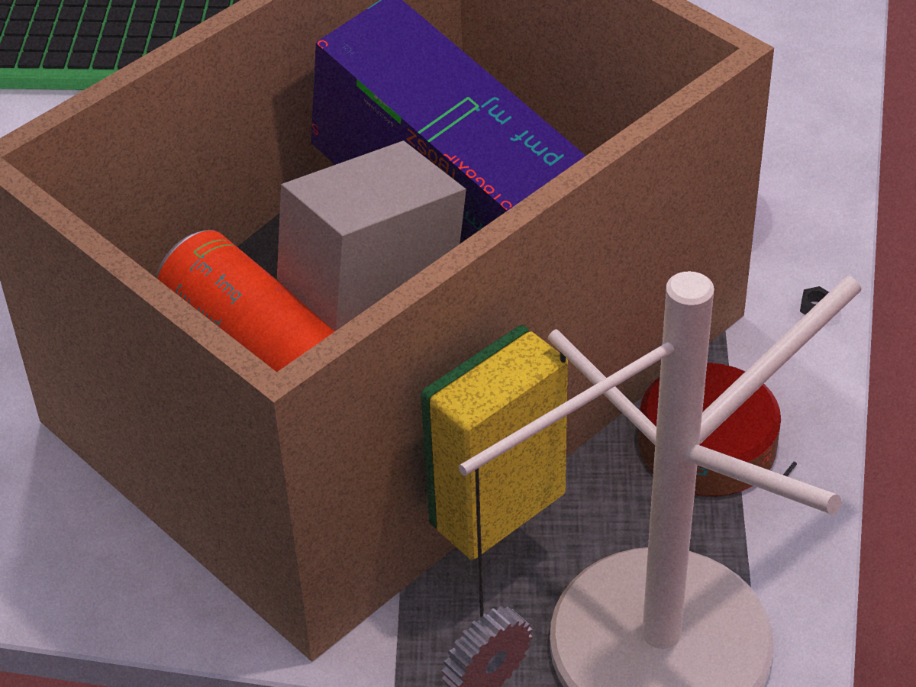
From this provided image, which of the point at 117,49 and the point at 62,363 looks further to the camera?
the point at 117,49

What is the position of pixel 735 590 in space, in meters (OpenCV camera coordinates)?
(0.158, 0.141, 1.095)

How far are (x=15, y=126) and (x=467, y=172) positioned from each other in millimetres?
481

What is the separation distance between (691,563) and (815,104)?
1.468ft

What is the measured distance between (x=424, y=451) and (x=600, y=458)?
0.17 meters

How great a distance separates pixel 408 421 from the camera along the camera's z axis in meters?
1.03

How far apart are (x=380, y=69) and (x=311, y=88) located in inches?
4.53

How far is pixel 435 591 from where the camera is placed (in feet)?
3.67

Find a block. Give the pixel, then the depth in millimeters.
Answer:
(365, 229), 1022 millimeters

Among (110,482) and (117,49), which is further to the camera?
(117,49)

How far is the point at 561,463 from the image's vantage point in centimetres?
106.5

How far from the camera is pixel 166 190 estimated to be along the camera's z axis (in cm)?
117.0

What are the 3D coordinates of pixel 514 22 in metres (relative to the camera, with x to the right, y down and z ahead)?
(0.037, -0.209, 1.253)

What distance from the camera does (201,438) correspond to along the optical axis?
1024mm

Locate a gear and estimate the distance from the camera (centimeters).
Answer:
[488,650], 91.8 centimeters

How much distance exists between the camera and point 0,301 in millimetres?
1296

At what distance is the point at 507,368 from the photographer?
100.4 centimetres

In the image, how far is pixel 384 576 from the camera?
1096 millimetres
